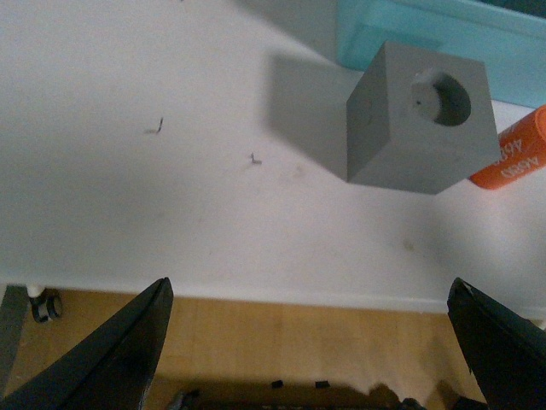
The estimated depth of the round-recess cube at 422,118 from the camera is 24.9 cm.
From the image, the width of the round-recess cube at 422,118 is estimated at 12.7 cm.
